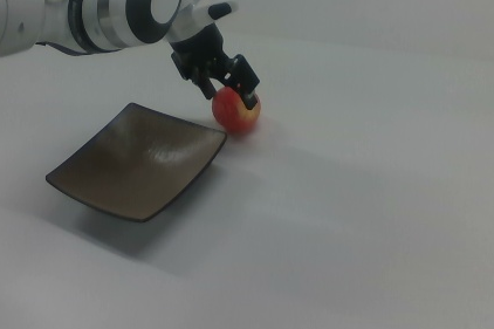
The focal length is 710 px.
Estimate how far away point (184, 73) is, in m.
1.150
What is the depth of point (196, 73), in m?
1.112
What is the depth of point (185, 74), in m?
1.151
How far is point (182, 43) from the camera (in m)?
1.034
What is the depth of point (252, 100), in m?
1.093
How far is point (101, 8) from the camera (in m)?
0.904
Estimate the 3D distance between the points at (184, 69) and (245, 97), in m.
0.117
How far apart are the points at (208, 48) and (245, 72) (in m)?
0.065
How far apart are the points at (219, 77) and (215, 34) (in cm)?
6.9
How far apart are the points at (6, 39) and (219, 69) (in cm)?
42.8
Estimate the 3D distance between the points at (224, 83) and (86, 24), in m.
0.257
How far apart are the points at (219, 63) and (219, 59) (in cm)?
0.7
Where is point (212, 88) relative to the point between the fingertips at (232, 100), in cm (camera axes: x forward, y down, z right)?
2.8, -1.8, -3.1
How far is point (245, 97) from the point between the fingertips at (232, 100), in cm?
5.6
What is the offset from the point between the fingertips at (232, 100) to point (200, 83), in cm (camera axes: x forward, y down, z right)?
0.9, -2.6, -5.1
